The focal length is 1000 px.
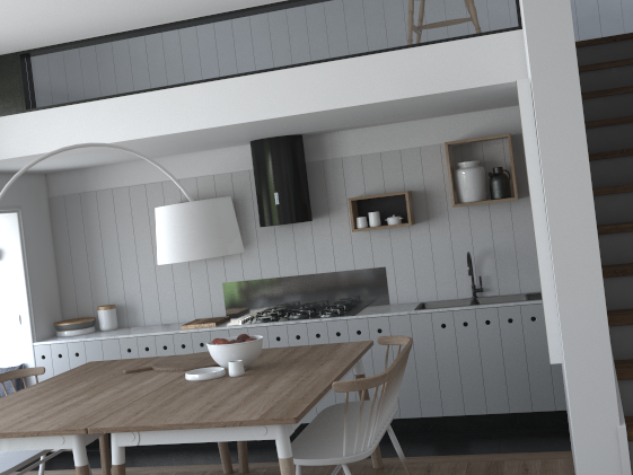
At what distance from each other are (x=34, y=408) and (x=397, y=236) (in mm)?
3751

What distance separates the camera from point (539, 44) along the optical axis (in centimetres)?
405

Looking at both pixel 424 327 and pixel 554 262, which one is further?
pixel 424 327

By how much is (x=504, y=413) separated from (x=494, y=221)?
56.9 inches

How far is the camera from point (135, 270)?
27.4 ft

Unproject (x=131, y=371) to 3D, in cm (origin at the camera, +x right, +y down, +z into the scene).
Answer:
(-107, 78, 573)

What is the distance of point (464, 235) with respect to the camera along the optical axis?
779 centimetres

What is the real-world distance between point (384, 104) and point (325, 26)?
0.59 metres

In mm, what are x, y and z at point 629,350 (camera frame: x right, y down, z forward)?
(1365, 495, 4596)

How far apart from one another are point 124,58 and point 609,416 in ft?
12.4

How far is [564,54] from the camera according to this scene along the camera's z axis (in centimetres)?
403

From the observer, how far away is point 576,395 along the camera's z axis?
13.4ft

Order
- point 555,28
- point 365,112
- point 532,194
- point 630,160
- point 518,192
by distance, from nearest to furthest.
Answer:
point 555,28 → point 532,194 → point 630,160 → point 365,112 → point 518,192

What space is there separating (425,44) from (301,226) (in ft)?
8.23

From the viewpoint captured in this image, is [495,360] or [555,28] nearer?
[555,28]

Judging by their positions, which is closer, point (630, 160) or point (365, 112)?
point (630, 160)

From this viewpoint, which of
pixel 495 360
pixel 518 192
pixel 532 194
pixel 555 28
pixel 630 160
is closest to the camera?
pixel 555 28

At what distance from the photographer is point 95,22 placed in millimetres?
5858

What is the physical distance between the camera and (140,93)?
6264 millimetres

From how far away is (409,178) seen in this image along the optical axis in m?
7.85

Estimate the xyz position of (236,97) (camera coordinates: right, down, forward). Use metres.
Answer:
(-0.50, -0.87, 6.13)

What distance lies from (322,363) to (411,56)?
1886 mm

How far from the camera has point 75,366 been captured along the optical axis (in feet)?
25.9
